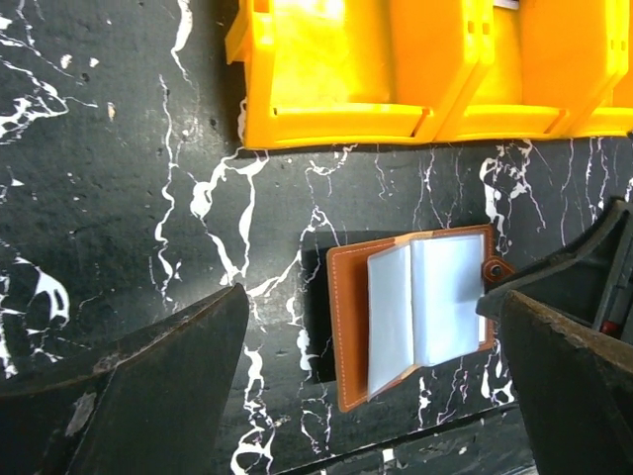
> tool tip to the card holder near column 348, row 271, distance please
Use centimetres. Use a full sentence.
Measured at the fingertips, my distance to the card holder near column 348, row 271 is 11.5 cm.
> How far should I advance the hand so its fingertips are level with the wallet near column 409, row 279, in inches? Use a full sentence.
The forward offset of the wallet near column 409, row 279 from the gripper's fingertips along the approach axis is 3.7 in.
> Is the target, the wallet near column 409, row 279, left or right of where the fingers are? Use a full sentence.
In this image, the wallet near column 409, row 279 sits on the gripper's right.
